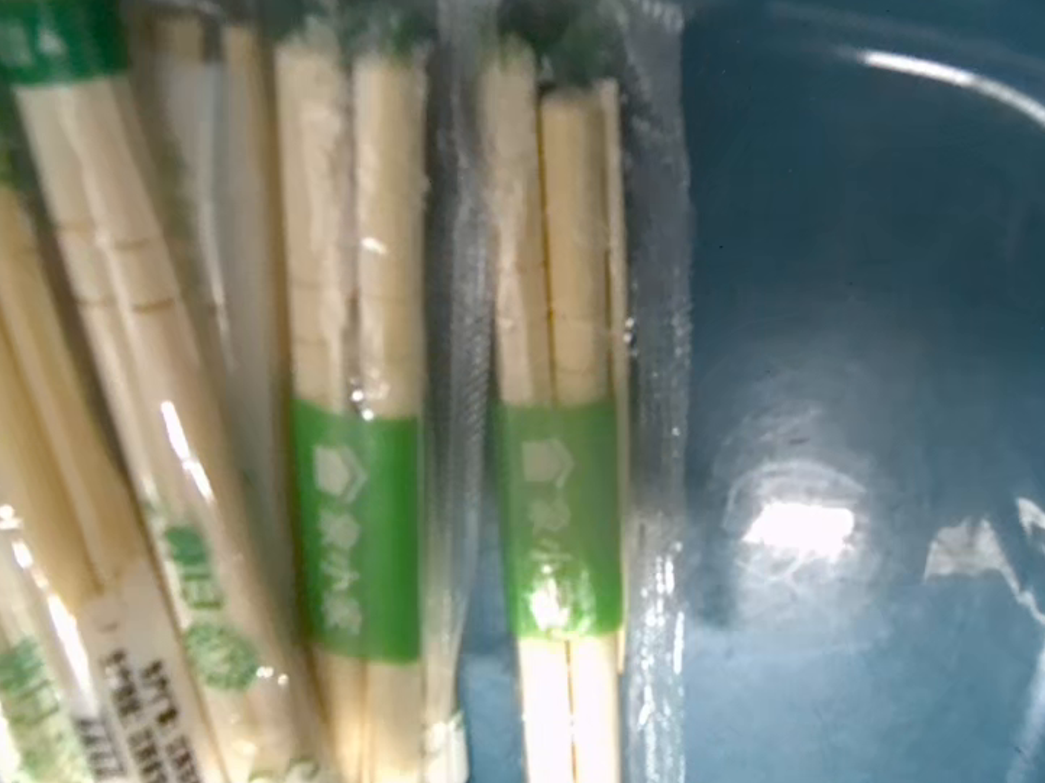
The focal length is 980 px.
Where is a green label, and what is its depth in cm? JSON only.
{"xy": [358, 459], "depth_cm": 9.0}
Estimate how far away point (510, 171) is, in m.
0.086
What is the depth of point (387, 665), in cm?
9.8
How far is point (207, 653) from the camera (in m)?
0.092
